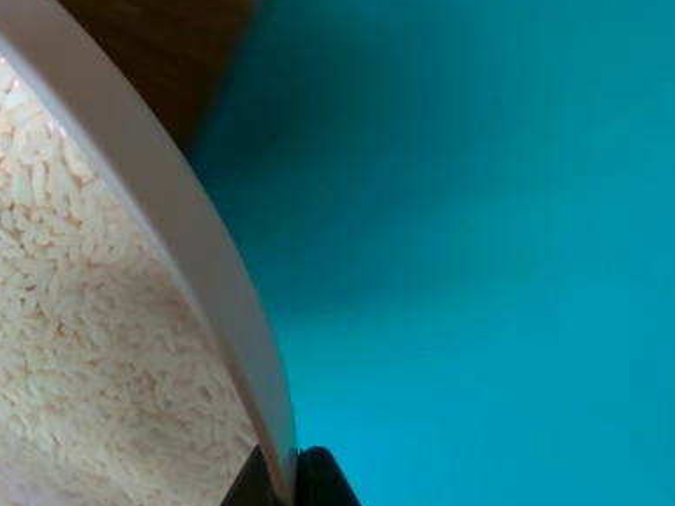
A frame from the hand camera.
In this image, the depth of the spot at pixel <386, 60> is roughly 220 millimetres.
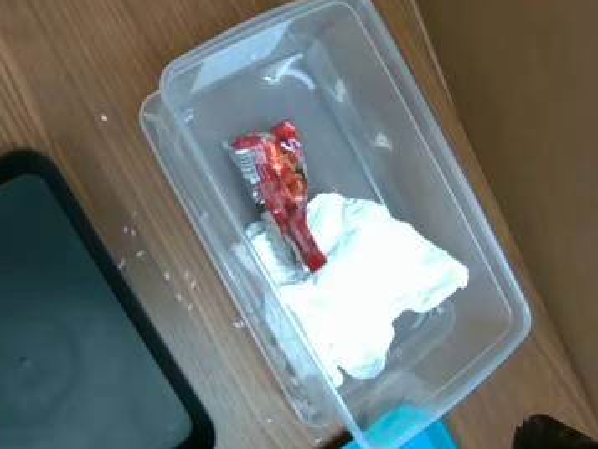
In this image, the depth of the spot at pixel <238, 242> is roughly 421 millimetres.
